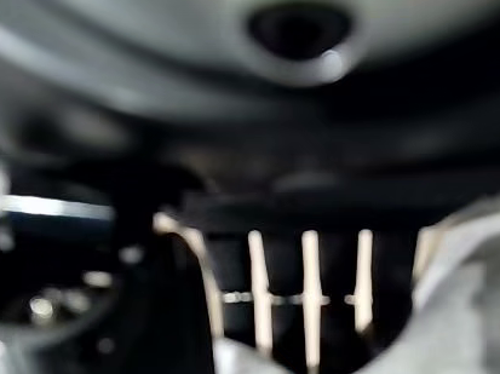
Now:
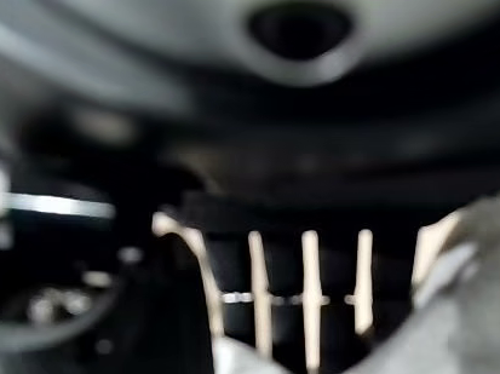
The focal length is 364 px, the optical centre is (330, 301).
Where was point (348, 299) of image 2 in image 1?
moved
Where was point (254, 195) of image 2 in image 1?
on the gripper
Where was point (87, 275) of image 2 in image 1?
on the gripper
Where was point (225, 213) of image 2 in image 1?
on the gripper
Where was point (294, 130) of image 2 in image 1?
on the gripper
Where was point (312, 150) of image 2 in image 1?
on the gripper
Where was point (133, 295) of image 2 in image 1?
on the gripper
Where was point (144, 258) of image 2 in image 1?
on the gripper
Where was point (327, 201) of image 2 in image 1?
on the gripper
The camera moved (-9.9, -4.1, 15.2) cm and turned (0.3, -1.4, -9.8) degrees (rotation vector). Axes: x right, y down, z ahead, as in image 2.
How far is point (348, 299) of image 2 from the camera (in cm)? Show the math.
Same point in image 1: it moved, so can't triangulate
Depth by eye ≈ 11.3 cm
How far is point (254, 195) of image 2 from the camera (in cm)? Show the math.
Same point in image 1: it moves with the camera, so can't triangulate
Depth by eye ≈ 6.6 cm
